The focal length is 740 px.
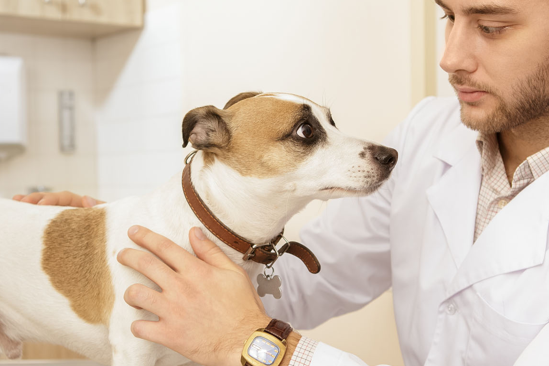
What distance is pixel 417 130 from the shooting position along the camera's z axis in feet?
5.24

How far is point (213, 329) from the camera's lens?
3.28ft

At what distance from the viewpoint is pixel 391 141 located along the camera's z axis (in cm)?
165

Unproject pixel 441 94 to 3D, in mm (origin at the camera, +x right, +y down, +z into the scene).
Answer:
(587, -309, 2666)

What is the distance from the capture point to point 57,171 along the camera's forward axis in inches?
143

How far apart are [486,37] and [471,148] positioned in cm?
28

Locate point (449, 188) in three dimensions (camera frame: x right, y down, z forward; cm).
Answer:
(32, 1, 140)

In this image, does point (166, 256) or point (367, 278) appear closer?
point (166, 256)

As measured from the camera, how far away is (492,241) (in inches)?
48.9

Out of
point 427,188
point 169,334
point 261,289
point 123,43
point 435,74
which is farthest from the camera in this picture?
point 123,43

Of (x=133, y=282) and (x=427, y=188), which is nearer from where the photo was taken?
(x=133, y=282)

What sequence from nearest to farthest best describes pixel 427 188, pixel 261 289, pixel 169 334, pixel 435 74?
pixel 169 334, pixel 261 289, pixel 427 188, pixel 435 74

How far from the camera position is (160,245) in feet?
3.49

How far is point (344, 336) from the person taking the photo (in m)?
3.02

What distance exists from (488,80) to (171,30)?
236 centimetres

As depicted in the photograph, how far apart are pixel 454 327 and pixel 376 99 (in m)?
1.75

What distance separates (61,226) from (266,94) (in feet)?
1.32

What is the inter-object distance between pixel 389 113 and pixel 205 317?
2051 mm

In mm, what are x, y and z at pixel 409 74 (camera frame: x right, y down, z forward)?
(514, -412, 2887)

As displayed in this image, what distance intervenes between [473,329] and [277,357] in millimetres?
448

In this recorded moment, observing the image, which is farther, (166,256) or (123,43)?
(123,43)

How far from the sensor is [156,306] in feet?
3.36

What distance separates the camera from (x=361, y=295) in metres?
1.64
